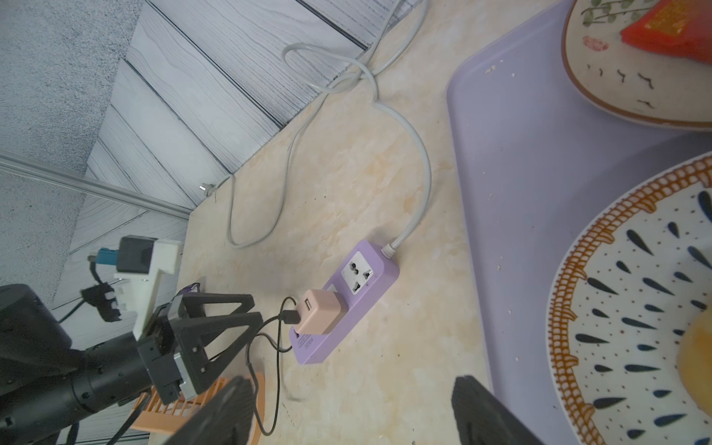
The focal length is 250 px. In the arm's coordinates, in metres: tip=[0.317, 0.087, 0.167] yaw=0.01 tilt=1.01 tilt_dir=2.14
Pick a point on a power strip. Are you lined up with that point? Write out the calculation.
Power strip: pixel (367, 274)
Spot straight below the gripper: (472, 350)
Error right in the picture ≈ -0.088 m
Error up in the picture ≈ 0.065 m
Picture right, in the arm's axes = (cos(yaw), sin(yaw)) = (cos(0.01), sin(0.01)) = (1.000, 0.010)
Picture up, in the arm's axes = (-sin(yaw), cos(yaw)) = (-0.010, 1.000)
Move = error right · picture right + error up · picture up = -0.088 · (1.000, 0.010) + 0.065 · (-0.010, 1.000) = (-0.089, 0.064) m
New position = tip + move = (0.317, 0.087) + (-0.089, 0.064) = (0.228, 0.151) m
Distance to move = √((-0.089)² + 0.064²) = 0.110 m
Lined up (within 0.02 m)? 0.110 ≥ 0.02, so no
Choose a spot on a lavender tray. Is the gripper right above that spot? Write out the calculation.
Lavender tray: pixel (550, 158)
Spot straight below the gripper: (472, 350)
Error right in the picture ≈ 0.079 m
Error up in the picture ≈ 0.138 m
Picture right, in the arm's axes = (cos(yaw), sin(yaw)) = (cos(0.01), sin(0.01)) = (1.000, 0.010)
Picture up, in the arm's axes = (-sin(yaw), cos(yaw)) = (-0.010, 1.000)
Move = error right · picture right + error up · picture up = 0.079 · (1.000, 0.010) + 0.138 · (-0.010, 1.000) = (0.078, 0.139) m
New position = tip + move = (0.317, 0.087) + (0.078, 0.139) = (0.395, 0.226) m
Distance to move = √(0.078² + 0.139²) = 0.159 m
Lined up (within 0.02 m)? 0.159 ≥ 0.02, so no
